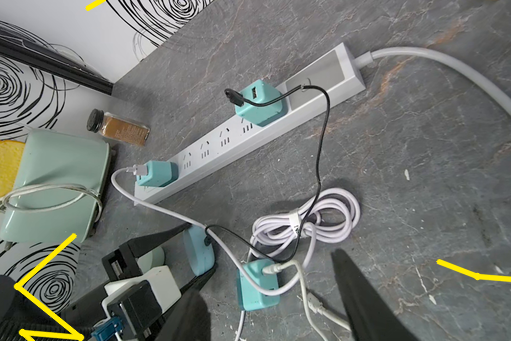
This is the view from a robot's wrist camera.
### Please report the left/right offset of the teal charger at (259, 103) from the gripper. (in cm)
Left by 1.5 cm

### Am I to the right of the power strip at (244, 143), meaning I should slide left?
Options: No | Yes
Yes

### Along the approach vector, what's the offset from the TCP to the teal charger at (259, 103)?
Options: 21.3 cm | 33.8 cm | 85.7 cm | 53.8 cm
21.3 cm

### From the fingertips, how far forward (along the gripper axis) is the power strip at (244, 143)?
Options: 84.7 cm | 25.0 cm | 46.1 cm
25.0 cm

